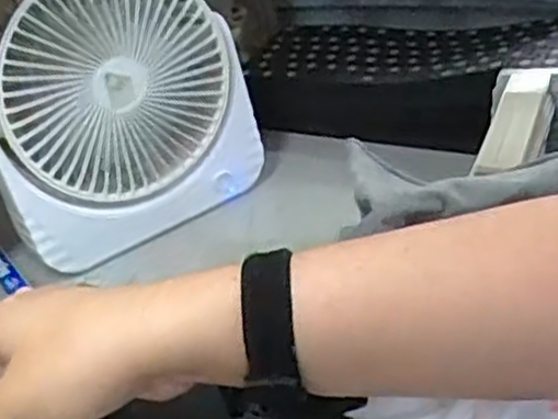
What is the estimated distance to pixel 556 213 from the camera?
0.327 m

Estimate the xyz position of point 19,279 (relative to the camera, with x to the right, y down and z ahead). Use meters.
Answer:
(-0.187, 0.051, 0.590)

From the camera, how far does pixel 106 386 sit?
0.347m

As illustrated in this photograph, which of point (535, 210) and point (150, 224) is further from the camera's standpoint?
point (150, 224)

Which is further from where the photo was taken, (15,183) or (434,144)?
(434,144)

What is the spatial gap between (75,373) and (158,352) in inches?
1.46

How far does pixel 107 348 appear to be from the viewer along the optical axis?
0.343 meters

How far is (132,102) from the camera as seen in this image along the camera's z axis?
1.881ft

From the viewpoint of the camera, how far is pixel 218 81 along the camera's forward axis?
2.014 feet

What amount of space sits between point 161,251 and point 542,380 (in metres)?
0.351

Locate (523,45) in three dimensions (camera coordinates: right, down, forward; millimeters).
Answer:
(197, -132, 641)

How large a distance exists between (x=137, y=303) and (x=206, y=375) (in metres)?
0.045

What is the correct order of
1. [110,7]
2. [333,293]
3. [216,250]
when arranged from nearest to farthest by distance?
[333,293], [110,7], [216,250]

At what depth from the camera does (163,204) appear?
2.041ft

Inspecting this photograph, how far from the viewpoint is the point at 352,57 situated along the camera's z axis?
2.383 feet

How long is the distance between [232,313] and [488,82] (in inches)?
14.07

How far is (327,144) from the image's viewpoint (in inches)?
28.33

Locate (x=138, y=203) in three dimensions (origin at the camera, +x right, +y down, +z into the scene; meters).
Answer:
(-0.105, -0.004, 0.609)

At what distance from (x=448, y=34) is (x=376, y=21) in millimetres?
84

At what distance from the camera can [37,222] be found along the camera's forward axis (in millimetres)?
575

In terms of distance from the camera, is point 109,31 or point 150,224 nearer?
point 109,31

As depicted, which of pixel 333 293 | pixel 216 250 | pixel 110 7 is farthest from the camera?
pixel 216 250

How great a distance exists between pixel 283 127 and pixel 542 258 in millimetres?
442
